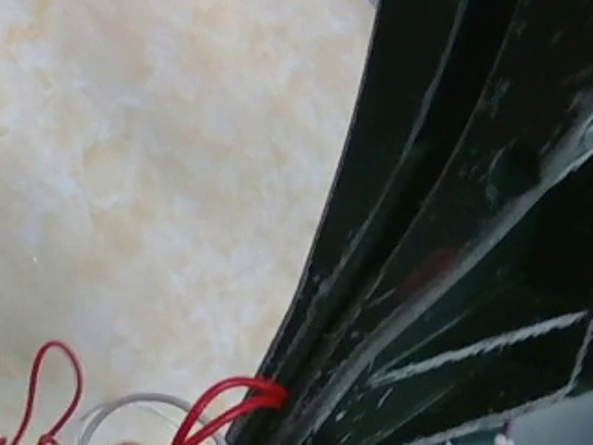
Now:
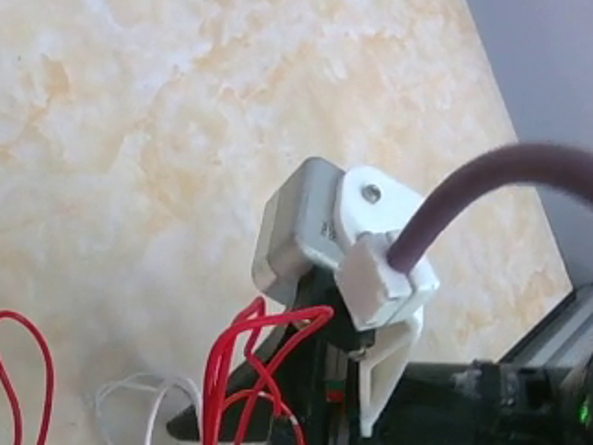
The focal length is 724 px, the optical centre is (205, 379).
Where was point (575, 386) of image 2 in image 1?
moved
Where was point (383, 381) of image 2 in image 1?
moved
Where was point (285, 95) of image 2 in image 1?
[59, 20]
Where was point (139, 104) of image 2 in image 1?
out of view
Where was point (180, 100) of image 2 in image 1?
out of view
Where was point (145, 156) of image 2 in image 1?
out of view
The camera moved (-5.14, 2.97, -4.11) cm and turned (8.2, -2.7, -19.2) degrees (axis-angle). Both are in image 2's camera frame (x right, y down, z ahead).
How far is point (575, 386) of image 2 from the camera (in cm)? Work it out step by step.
Same point in image 1: it moved, so can't triangulate
Depth ≈ 21.1 cm
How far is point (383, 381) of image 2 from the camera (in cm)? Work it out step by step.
Same point in image 1: it moved, so can't triangulate
Depth ≈ 22.6 cm
